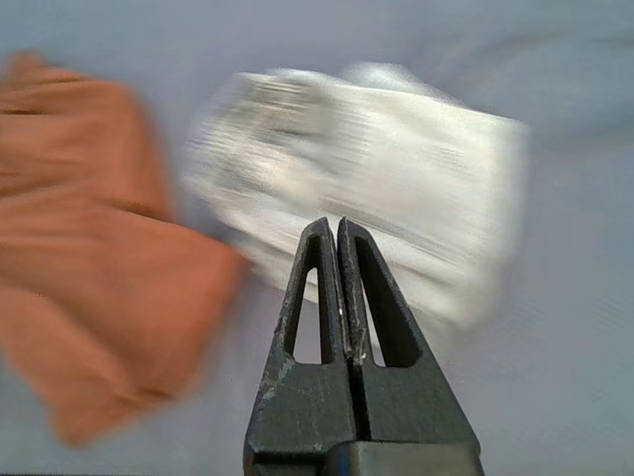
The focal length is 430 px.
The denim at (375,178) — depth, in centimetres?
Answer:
41.6cm
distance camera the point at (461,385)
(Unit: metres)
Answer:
0.475m
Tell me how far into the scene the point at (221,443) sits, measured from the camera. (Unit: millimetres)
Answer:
457mm
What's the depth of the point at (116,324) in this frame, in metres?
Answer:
0.456m
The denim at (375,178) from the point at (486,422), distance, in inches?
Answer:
11.4in
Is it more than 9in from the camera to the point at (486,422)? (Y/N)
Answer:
Y
